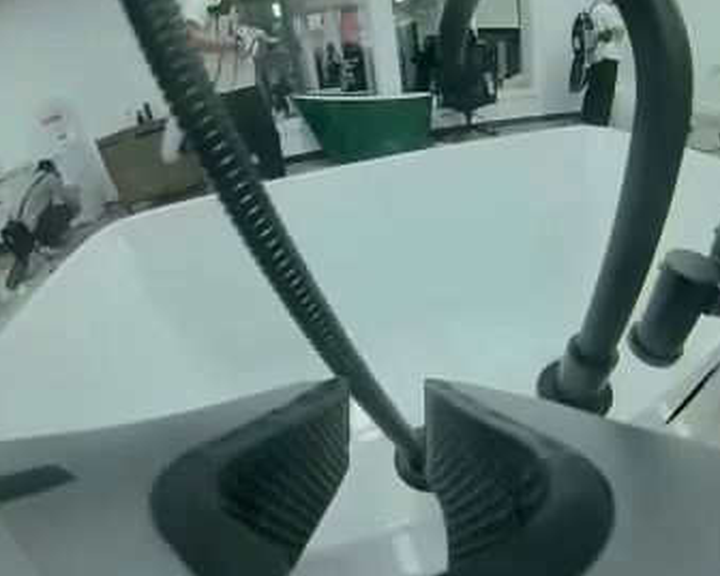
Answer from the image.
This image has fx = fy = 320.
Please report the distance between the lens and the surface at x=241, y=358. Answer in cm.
about 81 centimeters
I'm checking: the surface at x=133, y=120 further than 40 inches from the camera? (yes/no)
yes
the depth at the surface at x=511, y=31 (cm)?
about 249 centimeters
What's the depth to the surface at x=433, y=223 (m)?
about 0.76 meters
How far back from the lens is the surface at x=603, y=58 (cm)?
about 207 centimeters
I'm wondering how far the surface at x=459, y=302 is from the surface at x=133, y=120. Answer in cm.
about 312 centimeters
